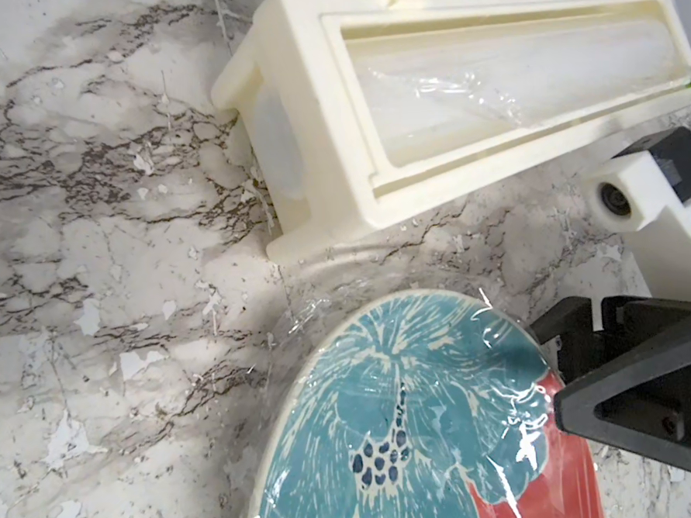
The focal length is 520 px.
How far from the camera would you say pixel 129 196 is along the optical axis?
0.684 feet

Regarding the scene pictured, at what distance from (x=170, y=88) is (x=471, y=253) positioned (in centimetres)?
19.9

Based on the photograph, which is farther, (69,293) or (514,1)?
(514,1)

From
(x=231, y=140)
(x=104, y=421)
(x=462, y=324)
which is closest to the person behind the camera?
(x=104, y=421)

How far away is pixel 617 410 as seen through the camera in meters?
0.27

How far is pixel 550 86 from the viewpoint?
10.94 inches

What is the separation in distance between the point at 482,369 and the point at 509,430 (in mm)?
36

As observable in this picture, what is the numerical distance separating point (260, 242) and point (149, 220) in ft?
0.17

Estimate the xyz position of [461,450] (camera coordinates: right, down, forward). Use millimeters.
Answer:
(56, 90, 273)

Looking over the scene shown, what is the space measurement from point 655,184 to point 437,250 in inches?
4.35

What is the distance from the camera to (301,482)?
209 millimetres

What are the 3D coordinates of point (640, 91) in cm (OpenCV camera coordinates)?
(17.7, -9.6, 34.1)

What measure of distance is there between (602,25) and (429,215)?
15.2 centimetres

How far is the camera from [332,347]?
21.7cm

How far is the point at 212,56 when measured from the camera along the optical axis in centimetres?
24.8

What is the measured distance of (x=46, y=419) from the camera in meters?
0.17

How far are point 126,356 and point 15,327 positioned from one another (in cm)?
4.1

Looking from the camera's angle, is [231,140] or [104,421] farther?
[231,140]

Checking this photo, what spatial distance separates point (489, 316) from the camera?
0.914 feet

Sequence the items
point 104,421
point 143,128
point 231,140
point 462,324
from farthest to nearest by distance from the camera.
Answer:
point 462,324 > point 231,140 > point 143,128 > point 104,421

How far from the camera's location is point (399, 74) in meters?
0.21

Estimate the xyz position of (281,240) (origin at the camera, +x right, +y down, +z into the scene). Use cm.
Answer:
(-2.9, -0.7, 22.9)

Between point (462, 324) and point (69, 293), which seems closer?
point (69, 293)
